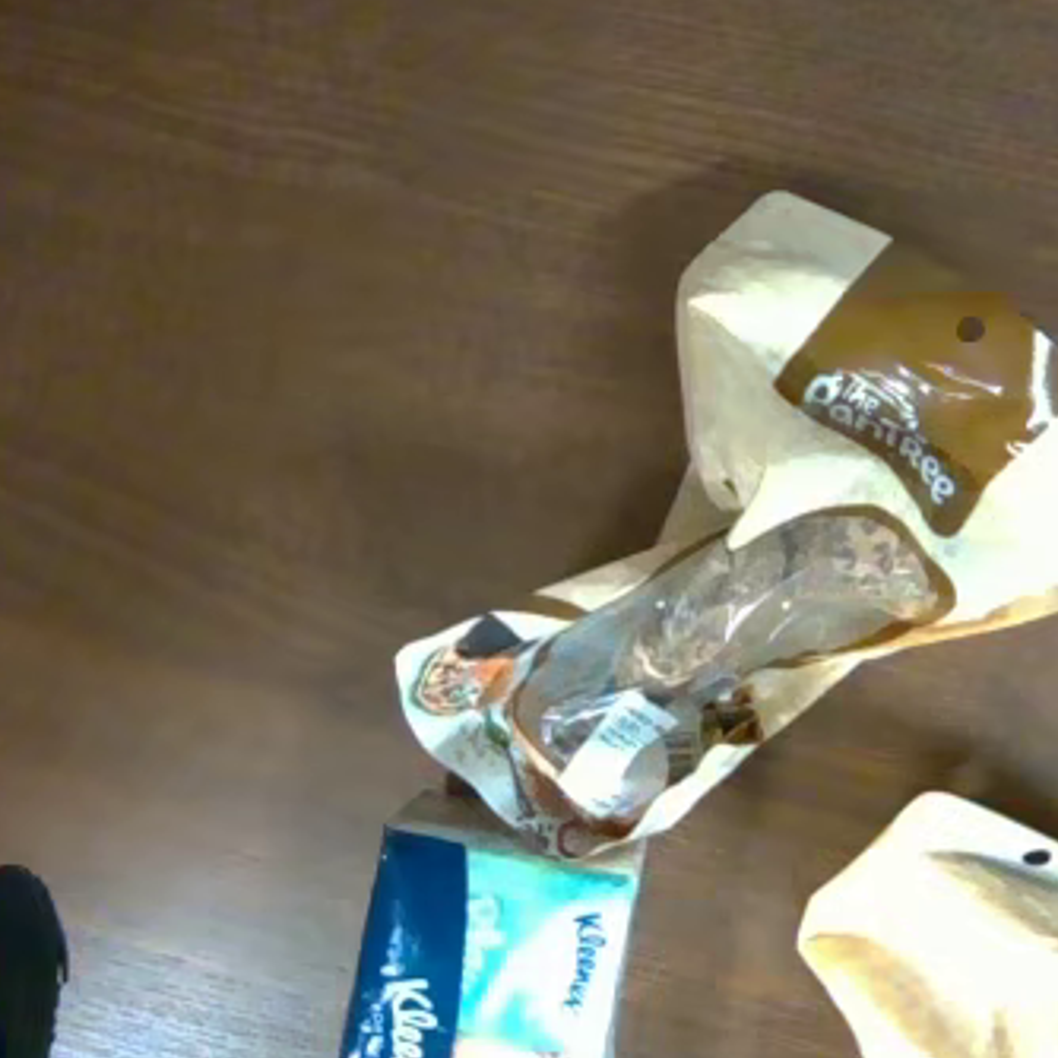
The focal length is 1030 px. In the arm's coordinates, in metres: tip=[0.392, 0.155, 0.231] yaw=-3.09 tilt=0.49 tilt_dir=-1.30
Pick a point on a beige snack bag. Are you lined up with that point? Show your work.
Beige snack bag: at (926, 495)
Where the gripper would land: (695, 696)
Error right in the picture ≈ 0.064 m
Error up in the picture ≈ 0.058 m
Picture right, in the arm's axes = (cos(yaw), sin(yaw)) = (cos(-3.09), sin(-3.09)) = (-0.999, -0.052)
Picture up, in the arm's axes = (-sin(yaw), cos(yaw)) = (0.052, -0.999)
Move = error right × picture right + error up × picture up = 0.064 × (-0.999, -0.052) + 0.058 × (0.052, -0.999) = (-0.061, -0.061) m
New position = tip + move = (0.392, 0.155) + (-0.061, -0.061) = (0.331, 0.094) m
Length of the move = √((-0.061)² + (-0.061)²) = 0.086 m
Lined up (within 0.02 m)? 0.086 ≥ 0.02, so no
